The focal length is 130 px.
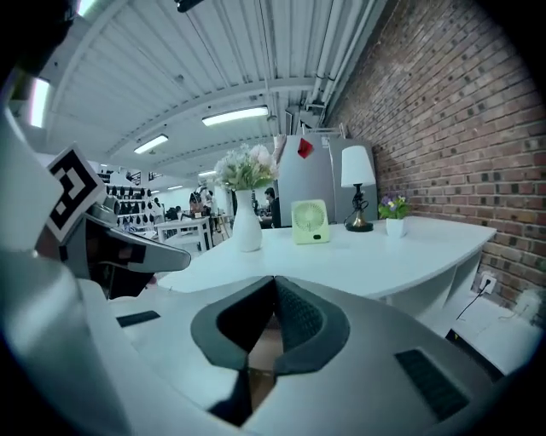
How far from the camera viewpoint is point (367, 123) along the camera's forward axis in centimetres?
109.6

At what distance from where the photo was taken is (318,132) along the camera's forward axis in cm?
166.7

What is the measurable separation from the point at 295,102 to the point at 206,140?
2.717m

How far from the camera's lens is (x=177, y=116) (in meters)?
1.782

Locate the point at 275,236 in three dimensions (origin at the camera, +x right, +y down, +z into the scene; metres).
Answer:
(0.007, 0.105, 0.587)

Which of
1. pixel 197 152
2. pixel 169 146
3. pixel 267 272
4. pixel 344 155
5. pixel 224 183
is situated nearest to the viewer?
pixel 267 272

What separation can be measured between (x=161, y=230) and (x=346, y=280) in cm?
182.3

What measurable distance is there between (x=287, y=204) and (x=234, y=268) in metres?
0.938

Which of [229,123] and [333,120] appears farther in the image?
[229,123]

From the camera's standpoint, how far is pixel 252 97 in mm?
1897

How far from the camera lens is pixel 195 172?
4.020m

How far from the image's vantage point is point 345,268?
0.243 metres

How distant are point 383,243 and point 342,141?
1136mm

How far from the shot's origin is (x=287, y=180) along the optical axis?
116.4cm

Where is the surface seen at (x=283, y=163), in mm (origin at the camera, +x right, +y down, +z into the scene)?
(92, -460, 1152)

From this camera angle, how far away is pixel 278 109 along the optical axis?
233.3 cm

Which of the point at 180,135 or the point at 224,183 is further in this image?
the point at 180,135

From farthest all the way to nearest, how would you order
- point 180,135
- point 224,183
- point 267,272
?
point 180,135
point 224,183
point 267,272

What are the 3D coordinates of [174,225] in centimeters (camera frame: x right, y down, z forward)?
(-113.1, 13.5, 125.9)

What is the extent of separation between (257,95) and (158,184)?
16.594ft

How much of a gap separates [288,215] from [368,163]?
80.5 cm

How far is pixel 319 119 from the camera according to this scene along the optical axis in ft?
7.166

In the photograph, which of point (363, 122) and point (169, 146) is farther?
point (169, 146)
